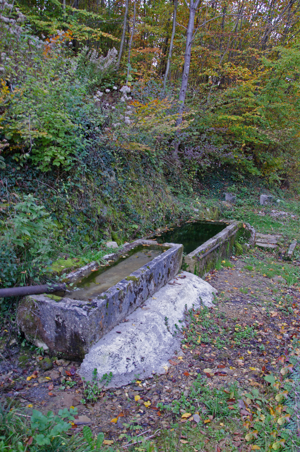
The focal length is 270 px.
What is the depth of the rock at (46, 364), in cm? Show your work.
Endpoints: (40, 367), (51, 360)
Real span ≈ 13.6 cm
Span in the image = √((51 - 40)² + (367 - 360)²) = 13 px
Distance = focal length × real span / span in the image = 270 × 13.6 / 13 = 282.5 cm
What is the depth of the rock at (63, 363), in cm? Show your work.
Endpoints: (55, 361), (70, 363)
Real span ≈ 16.0 cm
Span in the image = √((70 - 55)² + (363 - 361)²) = 15 px
Distance = focal length × real span / span in the image = 270 × 16.0 / 15 = 288.0 cm
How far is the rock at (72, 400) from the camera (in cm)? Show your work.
Endpoints: (62, 399), (80, 399)
Real span ≈ 16.5 cm
Span in the image = 80 - 62 = 18 px
Distance = focal length × real span / span in the image = 270 × 16.5 / 18 = 247.5 cm
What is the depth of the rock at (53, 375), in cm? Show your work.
Endpoints: (44, 373), (60, 373)
Real span ≈ 15.3 cm
Span in the image = 60 - 44 = 16 px
Distance = focal length × real span / span in the image = 270 × 15.3 / 16 = 258.2 cm
